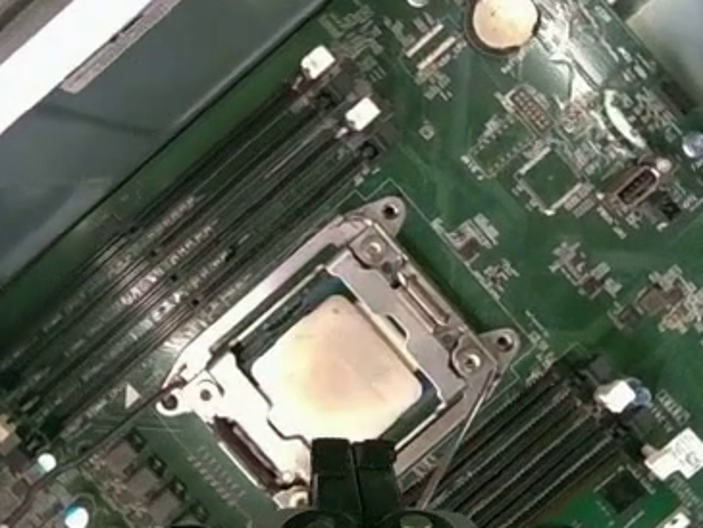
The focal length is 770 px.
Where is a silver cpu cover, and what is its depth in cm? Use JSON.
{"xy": [341, 345], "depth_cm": 23.7}
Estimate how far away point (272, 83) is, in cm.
24.3
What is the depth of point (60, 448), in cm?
24.7
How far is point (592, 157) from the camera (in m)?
0.244
